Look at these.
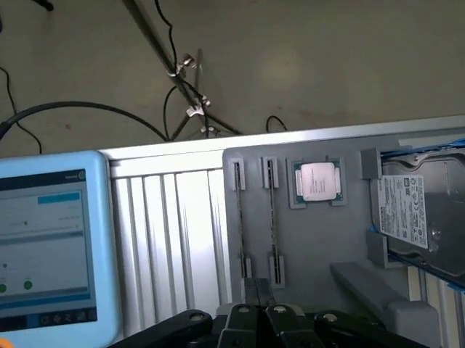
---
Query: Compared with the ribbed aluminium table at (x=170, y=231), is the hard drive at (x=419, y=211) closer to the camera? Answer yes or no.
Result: yes
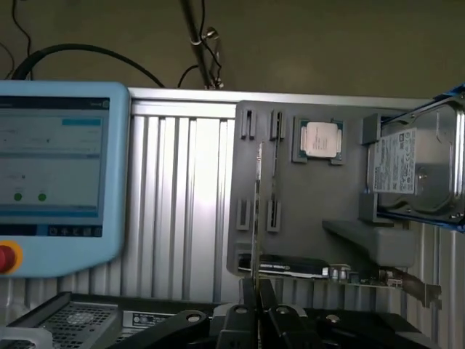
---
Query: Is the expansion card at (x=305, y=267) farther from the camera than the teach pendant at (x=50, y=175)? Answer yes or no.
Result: no
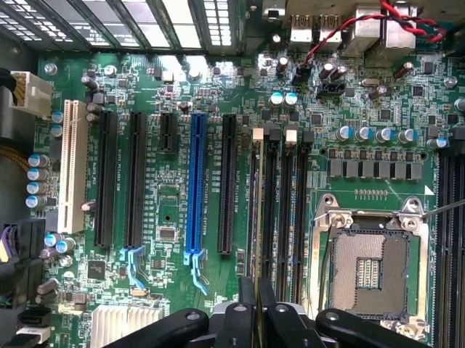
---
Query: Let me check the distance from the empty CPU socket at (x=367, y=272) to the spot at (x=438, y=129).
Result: 0.106 metres
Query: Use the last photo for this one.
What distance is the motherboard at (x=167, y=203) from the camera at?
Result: 0.194 metres
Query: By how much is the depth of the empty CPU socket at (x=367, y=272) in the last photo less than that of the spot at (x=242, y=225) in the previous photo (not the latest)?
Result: 0.149 metres
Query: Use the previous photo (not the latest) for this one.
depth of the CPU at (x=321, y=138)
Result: 0.346 metres
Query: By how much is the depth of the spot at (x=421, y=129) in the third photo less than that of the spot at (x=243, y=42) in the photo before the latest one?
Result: 1.056 metres
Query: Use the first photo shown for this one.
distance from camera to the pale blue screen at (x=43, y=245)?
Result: 0.309 metres
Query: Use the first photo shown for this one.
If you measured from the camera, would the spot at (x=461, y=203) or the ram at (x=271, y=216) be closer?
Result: the spot at (x=461, y=203)
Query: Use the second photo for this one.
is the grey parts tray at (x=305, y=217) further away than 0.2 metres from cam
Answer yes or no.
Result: yes
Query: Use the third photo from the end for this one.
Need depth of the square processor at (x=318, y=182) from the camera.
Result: 0.319 metres
